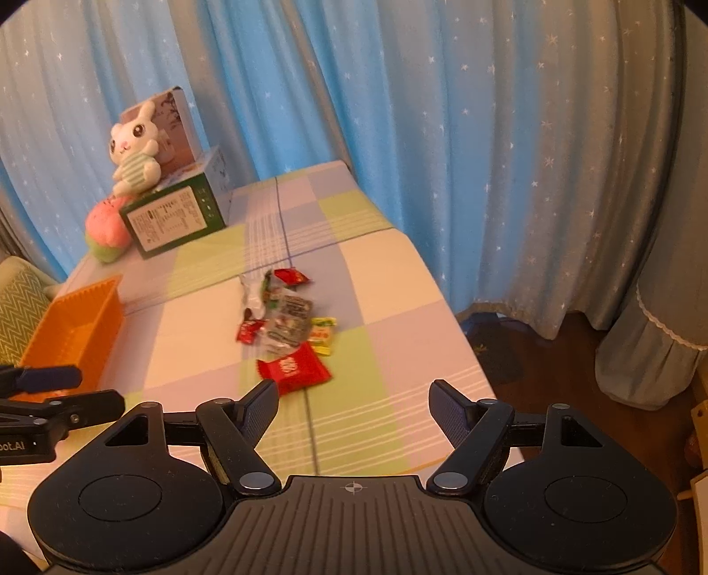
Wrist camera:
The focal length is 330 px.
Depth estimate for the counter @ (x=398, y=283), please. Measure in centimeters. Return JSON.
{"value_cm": 41.6}
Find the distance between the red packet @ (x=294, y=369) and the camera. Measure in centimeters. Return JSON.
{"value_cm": 31.8}
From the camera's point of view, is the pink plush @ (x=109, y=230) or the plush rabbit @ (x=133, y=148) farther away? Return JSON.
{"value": "pink plush"}
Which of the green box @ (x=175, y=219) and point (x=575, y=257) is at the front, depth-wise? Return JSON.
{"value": "green box @ (x=175, y=219)"}
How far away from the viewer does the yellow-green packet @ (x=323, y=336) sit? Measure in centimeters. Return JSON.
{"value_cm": 36.0}
